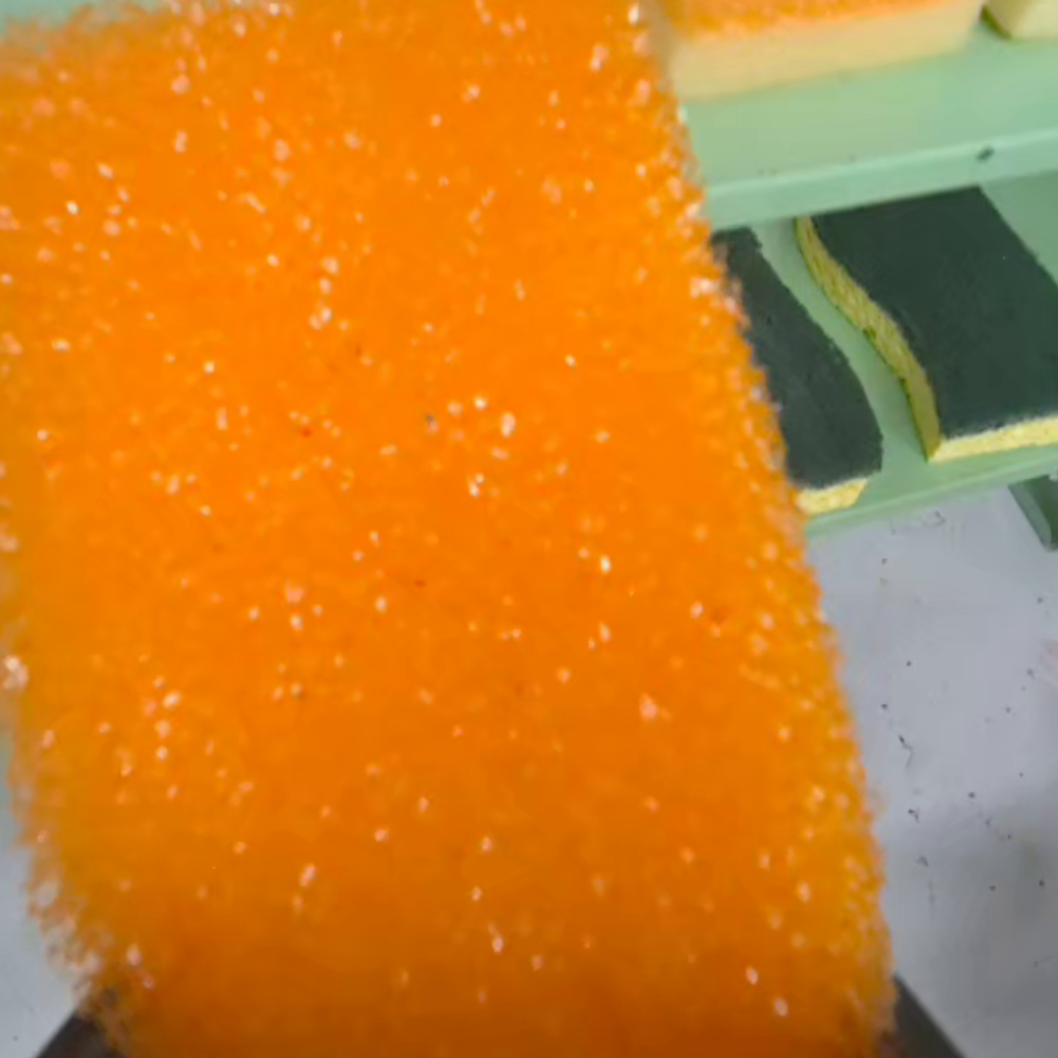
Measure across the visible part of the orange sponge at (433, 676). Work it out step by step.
True size ≈ 6.5 cm
Edge pixels: (12, 754), (819, 606)
Size in pixels = sqrt((819 - 12)^2 + (754 - 606)^2) = 820 px
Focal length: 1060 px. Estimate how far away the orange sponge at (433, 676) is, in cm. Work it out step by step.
Depth = focal length * true size / size in pixels = 1060 * 6.5 / 820 = 8.4 cm
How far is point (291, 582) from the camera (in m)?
0.084
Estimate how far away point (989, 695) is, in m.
0.446
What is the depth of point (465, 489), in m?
0.085
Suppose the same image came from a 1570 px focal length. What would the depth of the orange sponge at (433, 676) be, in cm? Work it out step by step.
Depth = focal length * true size / size in pixels = 1570 * 6.5 / 820 = 12.4 cm
